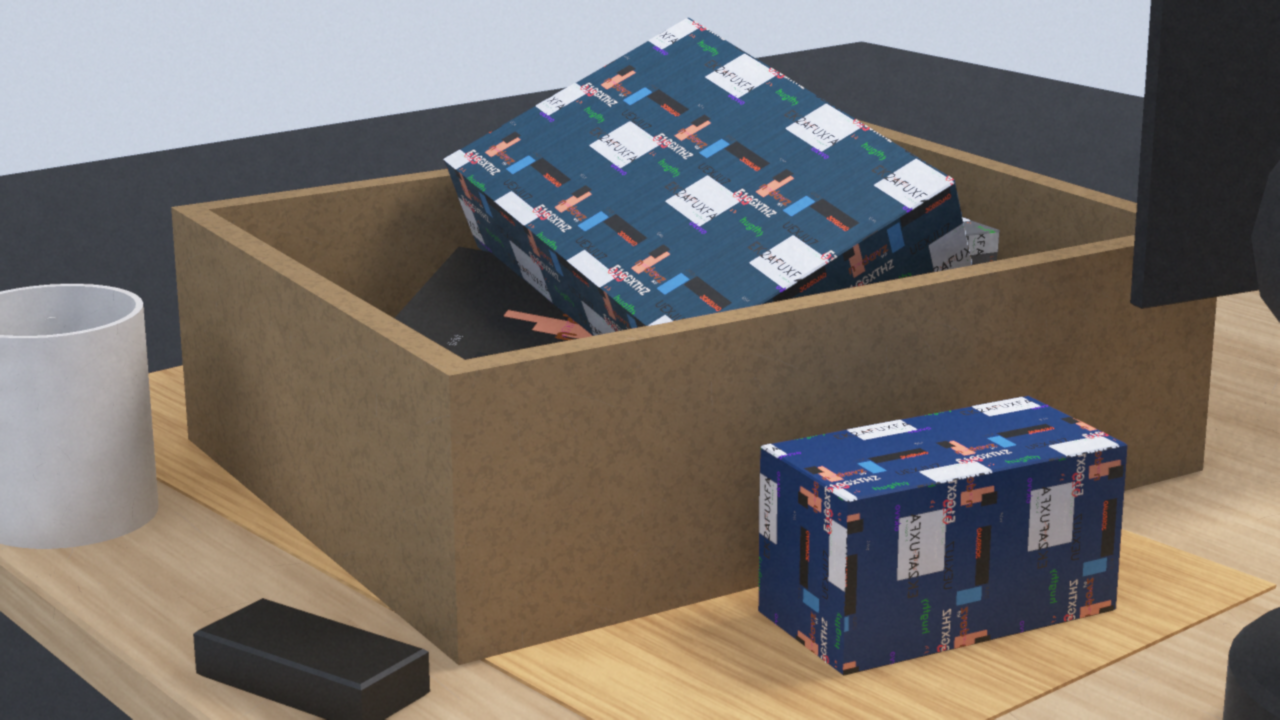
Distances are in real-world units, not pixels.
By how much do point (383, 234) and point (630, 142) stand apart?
143mm

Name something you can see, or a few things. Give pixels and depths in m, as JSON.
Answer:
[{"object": "box", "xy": [699, 191], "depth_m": 1.026}, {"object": "block", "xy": [311, 662], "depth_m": 0.833}]

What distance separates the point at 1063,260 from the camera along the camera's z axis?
982mm

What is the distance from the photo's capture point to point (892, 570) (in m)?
0.856

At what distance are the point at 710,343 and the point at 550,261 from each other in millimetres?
165

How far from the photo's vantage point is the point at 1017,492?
87.3cm

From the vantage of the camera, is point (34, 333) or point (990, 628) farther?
point (34, 333)

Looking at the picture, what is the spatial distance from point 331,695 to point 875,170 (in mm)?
354

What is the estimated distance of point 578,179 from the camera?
1.059 metres

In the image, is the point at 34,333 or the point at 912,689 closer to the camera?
the point at 912,689

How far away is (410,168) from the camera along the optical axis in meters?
5.647

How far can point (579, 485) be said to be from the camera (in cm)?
87.8

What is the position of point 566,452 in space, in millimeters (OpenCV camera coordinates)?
(-29, 36, 870)

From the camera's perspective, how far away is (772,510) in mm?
891

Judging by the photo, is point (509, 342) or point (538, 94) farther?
point (538, 94)

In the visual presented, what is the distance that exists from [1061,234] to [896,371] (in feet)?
0.652

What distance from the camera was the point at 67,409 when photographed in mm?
969

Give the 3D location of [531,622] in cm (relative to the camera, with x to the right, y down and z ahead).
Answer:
(-4.3, 10.4, 88.3)
